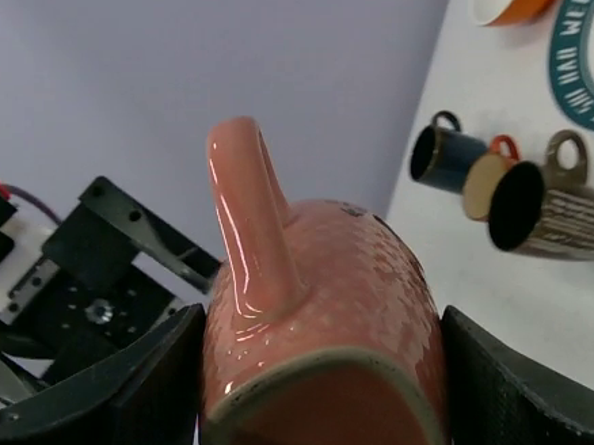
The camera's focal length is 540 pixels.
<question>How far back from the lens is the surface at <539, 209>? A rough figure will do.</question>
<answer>The camera is 37 cm from the surface at <539, 209>.</answer>
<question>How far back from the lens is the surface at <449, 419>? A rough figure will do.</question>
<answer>The camera is 10 cm from the surface at <449, 419>.</answer>
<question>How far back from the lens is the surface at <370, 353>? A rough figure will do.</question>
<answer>The camera is 9 cm from the surface at <370, 353>.</answer>
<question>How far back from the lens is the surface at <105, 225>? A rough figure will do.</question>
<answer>The camera is 33 cm from the surface at <105, 225>.</answer>
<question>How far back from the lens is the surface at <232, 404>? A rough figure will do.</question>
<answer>The camera is 9 cm from the surface at <232, 404>.</answer>
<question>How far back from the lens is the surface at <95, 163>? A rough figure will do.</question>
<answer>The camera is 78 cm from the surface at <95, 163>.</answer>
